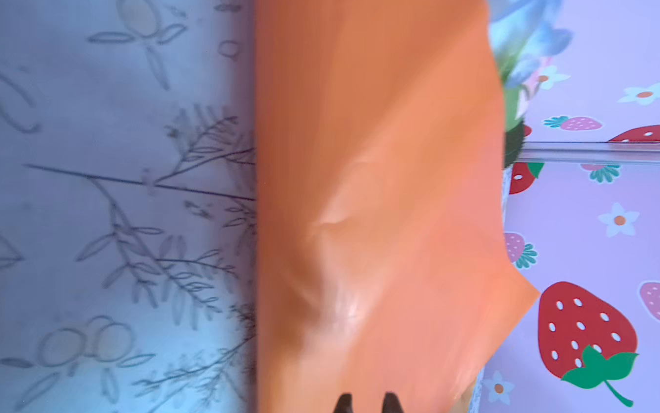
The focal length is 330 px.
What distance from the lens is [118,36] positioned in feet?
0.281

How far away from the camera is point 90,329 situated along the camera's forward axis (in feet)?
0.283

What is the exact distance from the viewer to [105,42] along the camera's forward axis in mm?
84

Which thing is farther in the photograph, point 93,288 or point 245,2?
point 245,2

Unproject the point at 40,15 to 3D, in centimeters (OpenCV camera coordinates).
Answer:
(-5.7, -3.6, 7.5)

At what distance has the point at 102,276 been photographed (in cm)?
8.7

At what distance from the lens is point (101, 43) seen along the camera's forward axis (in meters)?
0.083

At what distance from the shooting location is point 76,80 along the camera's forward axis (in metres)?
0.080

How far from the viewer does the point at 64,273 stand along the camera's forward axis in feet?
0.268

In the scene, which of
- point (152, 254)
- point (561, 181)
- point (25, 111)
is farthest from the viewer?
point (561, 181)

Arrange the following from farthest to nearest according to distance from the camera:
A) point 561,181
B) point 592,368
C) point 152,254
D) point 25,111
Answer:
point 561,181
point 592,368
point 152,254
point 25,111

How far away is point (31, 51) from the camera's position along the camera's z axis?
75mm

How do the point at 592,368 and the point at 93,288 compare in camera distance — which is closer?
the point at 93,288

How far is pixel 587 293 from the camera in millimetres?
588

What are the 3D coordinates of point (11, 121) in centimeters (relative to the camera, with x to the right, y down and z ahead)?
(-6.1, -1.5, 7.3)

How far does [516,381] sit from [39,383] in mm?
786

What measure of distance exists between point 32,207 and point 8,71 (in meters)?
0.025

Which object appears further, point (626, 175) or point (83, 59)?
point (626, 175)

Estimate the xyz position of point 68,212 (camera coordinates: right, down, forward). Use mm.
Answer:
(-57, 2, 81)

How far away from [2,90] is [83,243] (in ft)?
0.104

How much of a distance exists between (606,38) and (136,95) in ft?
1.530

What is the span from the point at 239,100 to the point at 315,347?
8.4 cm
